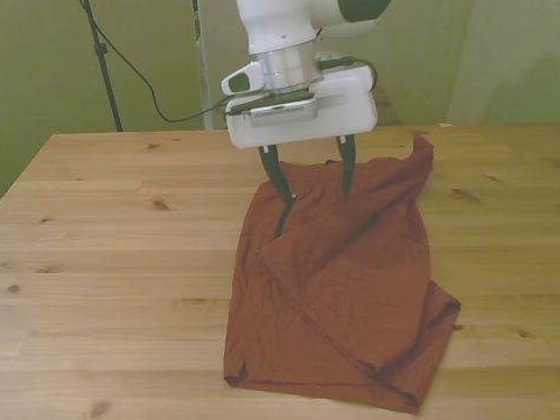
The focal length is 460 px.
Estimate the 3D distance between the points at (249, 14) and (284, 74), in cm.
8.2
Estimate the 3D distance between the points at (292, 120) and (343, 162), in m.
0.09
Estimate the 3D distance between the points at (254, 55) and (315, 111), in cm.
10.5
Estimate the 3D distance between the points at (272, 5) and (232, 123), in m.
0.17
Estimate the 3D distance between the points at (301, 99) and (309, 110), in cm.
1.7
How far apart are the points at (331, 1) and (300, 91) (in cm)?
12.0
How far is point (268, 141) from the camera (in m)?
0.64
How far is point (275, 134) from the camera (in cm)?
62.4
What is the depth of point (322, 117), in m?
0.59
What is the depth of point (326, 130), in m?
0.60
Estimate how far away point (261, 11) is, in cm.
53.8
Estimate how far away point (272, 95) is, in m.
0.60
